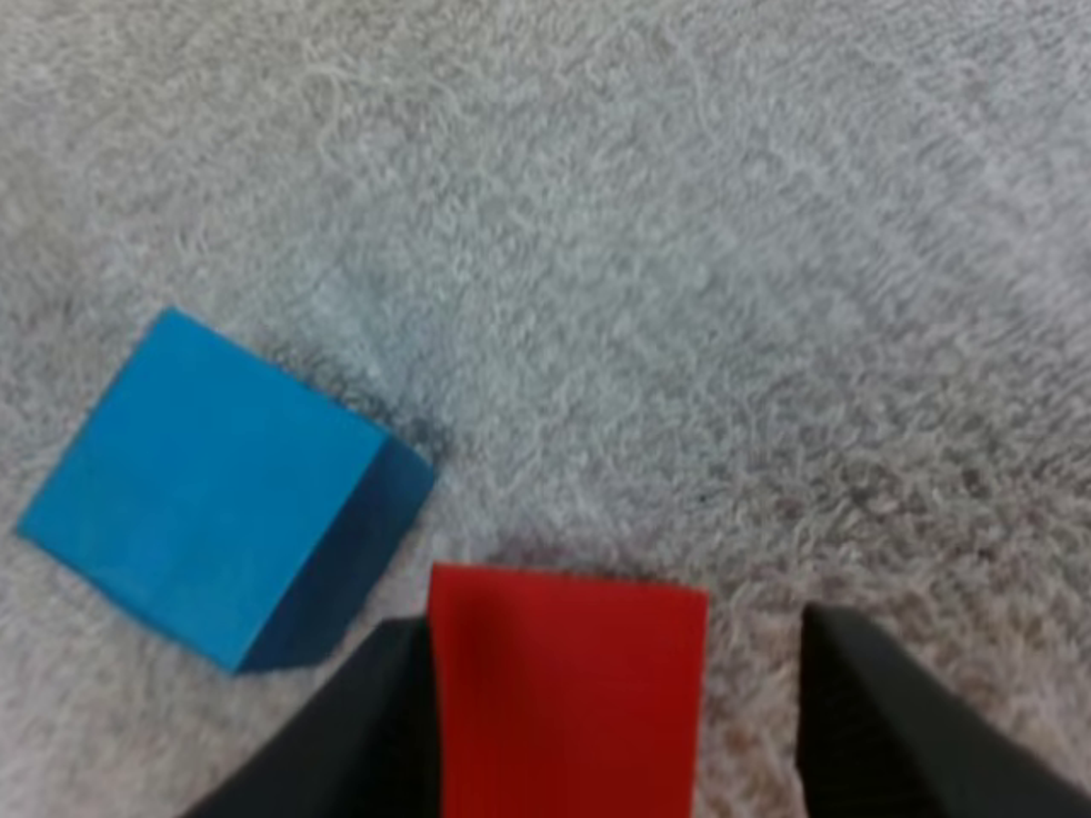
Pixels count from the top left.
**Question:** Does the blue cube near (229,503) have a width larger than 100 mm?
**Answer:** No.

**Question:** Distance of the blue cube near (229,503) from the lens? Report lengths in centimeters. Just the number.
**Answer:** 14.2

